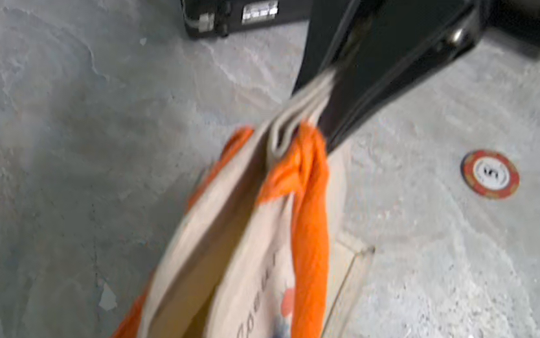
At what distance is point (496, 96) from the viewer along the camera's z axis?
1.508ft

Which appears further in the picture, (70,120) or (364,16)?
(70,120)

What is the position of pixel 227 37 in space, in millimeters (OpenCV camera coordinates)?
(-45, -124, 437)

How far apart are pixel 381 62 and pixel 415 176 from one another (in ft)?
0.895

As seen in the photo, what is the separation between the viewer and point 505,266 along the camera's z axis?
405 millimetres

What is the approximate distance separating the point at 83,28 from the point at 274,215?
379mm

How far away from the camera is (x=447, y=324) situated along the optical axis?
0.384 m

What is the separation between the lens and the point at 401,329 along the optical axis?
1.241ft

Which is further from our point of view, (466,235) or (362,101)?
(466,235)

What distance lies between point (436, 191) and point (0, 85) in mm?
423

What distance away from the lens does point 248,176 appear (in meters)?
0.155

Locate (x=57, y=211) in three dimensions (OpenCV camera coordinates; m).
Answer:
(-0.192, 0.038, 0.366)

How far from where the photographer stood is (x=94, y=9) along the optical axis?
1.458ft

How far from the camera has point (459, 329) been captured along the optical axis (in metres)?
0.384

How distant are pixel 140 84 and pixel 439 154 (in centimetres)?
27.4

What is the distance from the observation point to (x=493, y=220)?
0.417 meters

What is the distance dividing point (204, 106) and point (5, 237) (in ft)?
0.715

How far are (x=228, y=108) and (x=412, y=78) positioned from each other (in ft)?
0.853

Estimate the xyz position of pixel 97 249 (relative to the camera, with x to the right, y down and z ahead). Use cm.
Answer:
(-15.0, 6.7, 36.0)

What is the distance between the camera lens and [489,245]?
40.9 cm

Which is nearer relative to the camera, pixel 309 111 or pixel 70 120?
pixel 309 111
